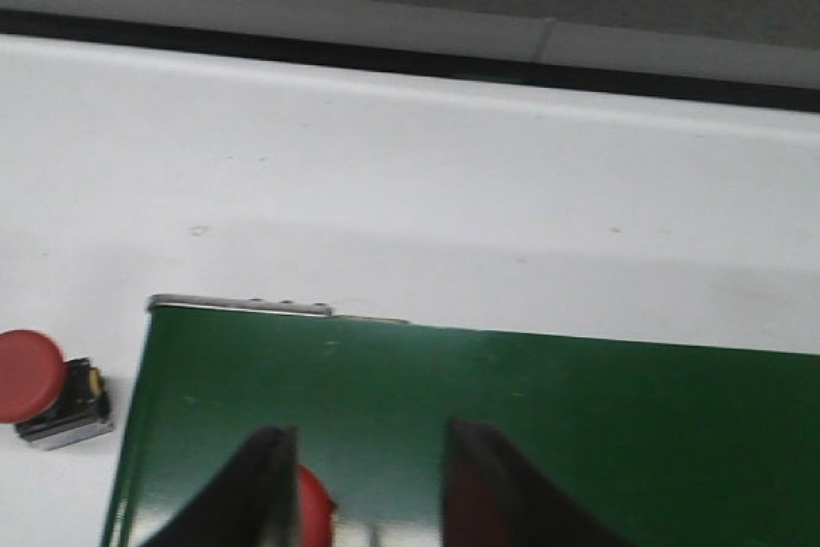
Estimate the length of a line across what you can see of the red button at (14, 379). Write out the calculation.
Real size ≈ 3.7 cm
Edge pixels: (14, 330), (14, 421)
Size in the image = 421 − 330 = 91 px
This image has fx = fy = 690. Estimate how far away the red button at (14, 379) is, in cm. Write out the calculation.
Depth = focal length × real size ÷ size in the image = 690 × 3.7 ÷ 91 = 28.1 cm
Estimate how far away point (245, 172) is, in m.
0.394
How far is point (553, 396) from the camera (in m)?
0.284
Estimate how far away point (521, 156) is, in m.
0.403
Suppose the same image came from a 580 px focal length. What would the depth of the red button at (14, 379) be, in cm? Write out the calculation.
Depth = focal length × real size ÷ size in the image = 580 × 3.7 ÷ 91 = 23.6 cm
